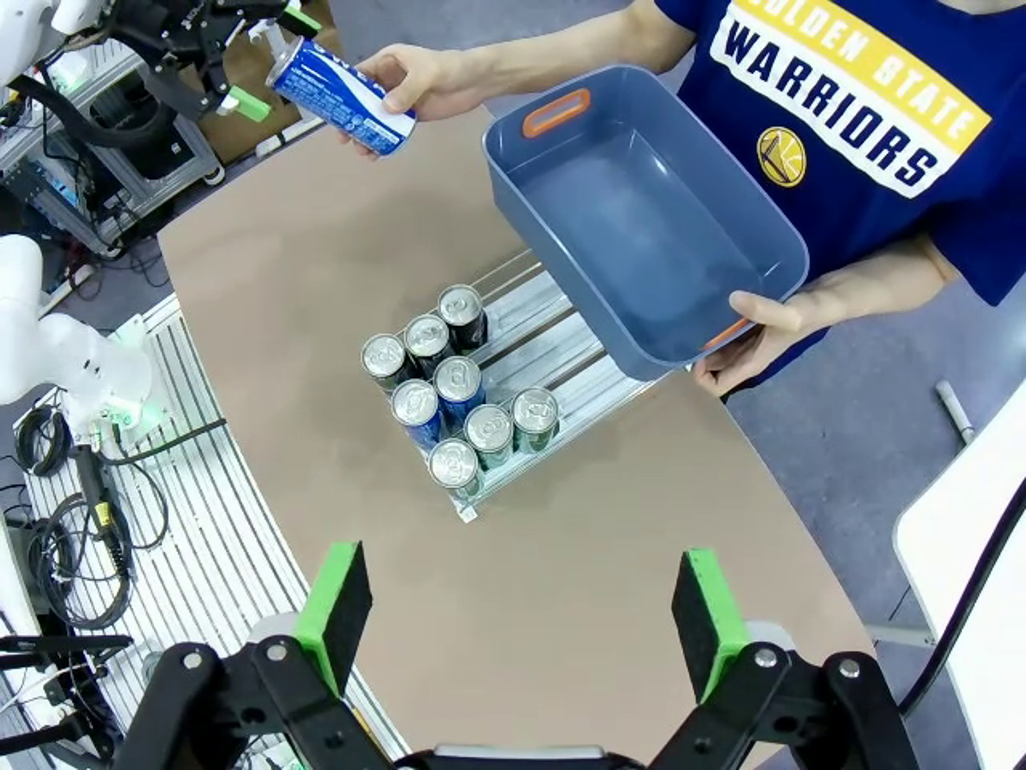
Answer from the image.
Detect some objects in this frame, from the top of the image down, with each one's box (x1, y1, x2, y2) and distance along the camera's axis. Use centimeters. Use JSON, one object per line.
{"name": "cardboard box", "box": [183, 0, 341, 165], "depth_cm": 179.2}
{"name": "metal can rack", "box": [449, 252, 656, 523], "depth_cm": 77.8}
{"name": "black soda can", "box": [438, 284, 489, 353], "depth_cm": 66.2}
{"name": "white table", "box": [0, 295, 409, 759], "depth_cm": 83.2}
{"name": "black soda can", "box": [404, 314, 455, 380], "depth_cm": 65.0}
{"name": "black soda can", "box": [361, 334, 420, 393], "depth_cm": 64.4}

